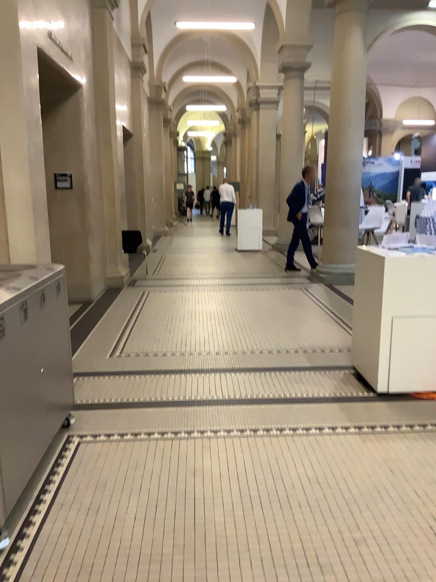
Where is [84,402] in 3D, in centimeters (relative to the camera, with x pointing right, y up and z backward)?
(-94, -83, -341)

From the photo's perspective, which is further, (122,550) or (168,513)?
(168,513)

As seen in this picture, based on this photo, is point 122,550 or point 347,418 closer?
point 122,550

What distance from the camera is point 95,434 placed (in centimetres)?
296

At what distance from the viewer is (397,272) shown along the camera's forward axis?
3.24 meters

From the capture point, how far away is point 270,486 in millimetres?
2416

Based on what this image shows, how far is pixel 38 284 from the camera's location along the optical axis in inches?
95.6

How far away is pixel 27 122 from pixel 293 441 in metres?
2.65

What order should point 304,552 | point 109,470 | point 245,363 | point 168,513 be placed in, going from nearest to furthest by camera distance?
point 304,552 → point 168,513 → point 109,470 → point 245,363

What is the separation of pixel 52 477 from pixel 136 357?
72.7 inches

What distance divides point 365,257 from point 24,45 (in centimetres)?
318

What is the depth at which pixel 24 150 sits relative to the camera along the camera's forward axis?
317 cm

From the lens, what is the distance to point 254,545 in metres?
2.01

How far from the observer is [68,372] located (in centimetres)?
282

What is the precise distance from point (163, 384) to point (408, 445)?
1.78m

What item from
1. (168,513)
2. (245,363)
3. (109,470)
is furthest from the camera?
(245,363)

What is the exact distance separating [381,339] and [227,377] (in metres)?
1.24

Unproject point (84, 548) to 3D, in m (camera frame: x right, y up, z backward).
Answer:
(-0.55, -1.10, -2.01)

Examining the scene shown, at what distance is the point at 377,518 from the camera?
2174 millimetres

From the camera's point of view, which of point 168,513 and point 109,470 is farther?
point 109,470

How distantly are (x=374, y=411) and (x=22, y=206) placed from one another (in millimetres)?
2715

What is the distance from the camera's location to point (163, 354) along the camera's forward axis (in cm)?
435

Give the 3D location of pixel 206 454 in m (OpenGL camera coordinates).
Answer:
(-0.06, -0.96, -2.72)
